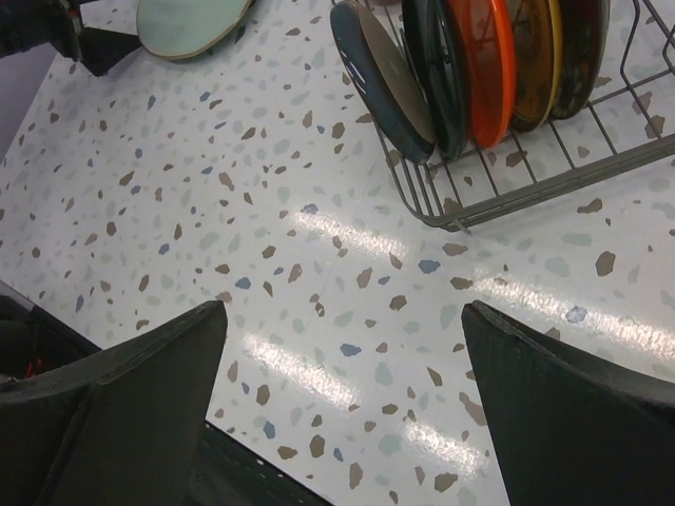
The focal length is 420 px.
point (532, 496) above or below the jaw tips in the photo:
below
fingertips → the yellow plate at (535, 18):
23.2 centimetres
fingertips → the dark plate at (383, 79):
19.0 centimetres
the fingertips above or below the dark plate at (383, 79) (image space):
below
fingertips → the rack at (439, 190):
25.9 centimetres
